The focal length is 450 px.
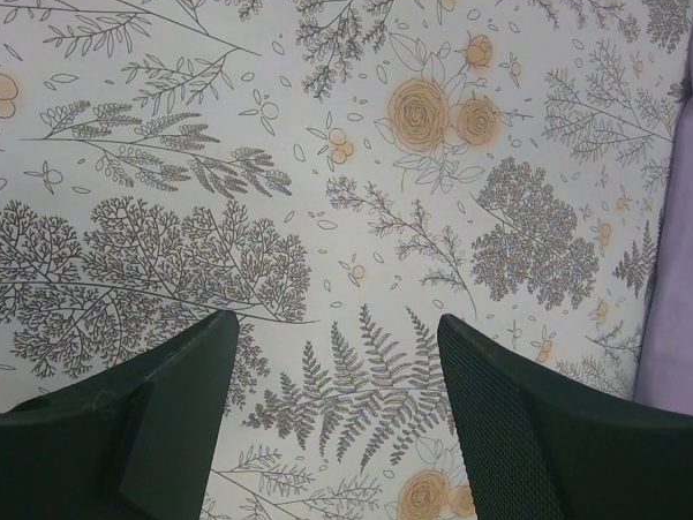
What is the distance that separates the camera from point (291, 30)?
21.6 cm

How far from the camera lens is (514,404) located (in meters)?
0.083

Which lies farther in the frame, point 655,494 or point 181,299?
point 181,299

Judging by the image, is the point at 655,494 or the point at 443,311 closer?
the point at 655,494

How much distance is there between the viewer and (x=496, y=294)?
293mm

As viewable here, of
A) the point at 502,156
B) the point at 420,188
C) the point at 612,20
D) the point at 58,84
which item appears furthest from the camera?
the point at 612,20

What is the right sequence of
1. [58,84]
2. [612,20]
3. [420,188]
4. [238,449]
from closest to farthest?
[58,84] → [238,449] → [420,188] → [612,20]

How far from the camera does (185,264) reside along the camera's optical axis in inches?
8.19

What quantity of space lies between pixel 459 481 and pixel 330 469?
0.100m

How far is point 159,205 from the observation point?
0.658 ft

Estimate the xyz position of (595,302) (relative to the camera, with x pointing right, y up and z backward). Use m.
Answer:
(0.185, -0.032, -0.337)

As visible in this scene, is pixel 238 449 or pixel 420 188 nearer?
pixel 238 449

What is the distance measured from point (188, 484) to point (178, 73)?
0.168 metres

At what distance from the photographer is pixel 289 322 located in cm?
23.4

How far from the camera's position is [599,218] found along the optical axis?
1.070 feet

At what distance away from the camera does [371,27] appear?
233 millimetres

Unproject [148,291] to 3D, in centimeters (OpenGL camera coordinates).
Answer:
(-9.0, -1.4, -20.3)

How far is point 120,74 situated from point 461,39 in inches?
7.11

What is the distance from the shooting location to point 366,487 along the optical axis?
269 mm

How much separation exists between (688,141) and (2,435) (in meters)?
0.445

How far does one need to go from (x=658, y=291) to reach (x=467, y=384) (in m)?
0.335

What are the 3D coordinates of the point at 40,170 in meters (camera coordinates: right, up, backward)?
(-0.124, 0.036, -0.180)

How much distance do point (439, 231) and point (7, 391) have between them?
226mm
